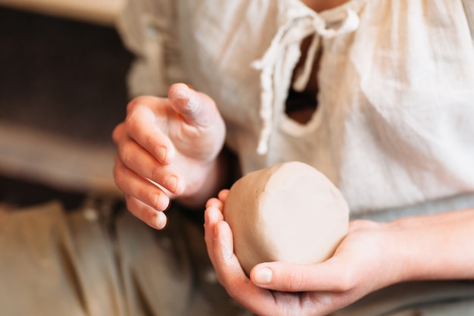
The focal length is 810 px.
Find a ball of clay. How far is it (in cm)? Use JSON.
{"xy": [285, 216], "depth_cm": 58.7}
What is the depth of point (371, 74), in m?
0.645
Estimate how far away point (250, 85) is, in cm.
72.3
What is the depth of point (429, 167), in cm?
66.0
